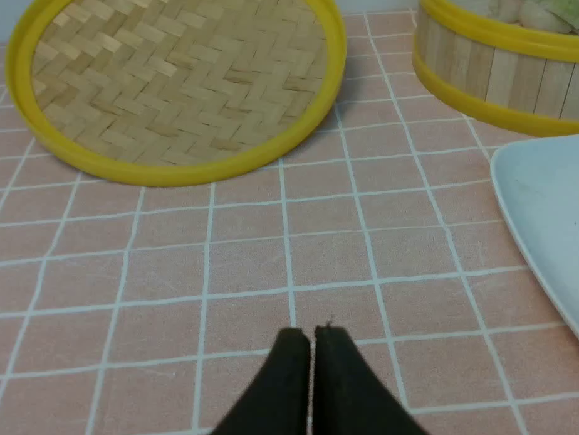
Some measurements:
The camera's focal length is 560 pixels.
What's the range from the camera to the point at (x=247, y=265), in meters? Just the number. 0.323
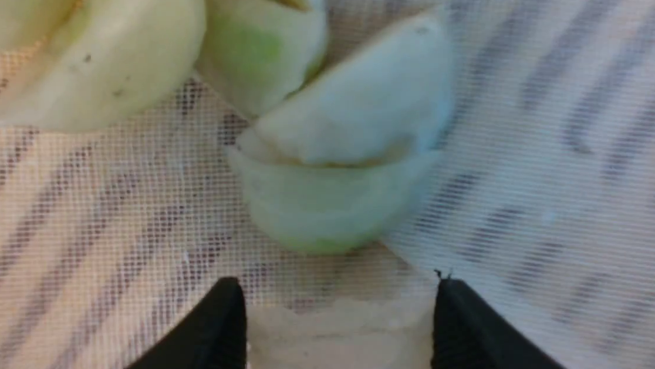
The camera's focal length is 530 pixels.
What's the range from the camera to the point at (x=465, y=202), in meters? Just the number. 0.127
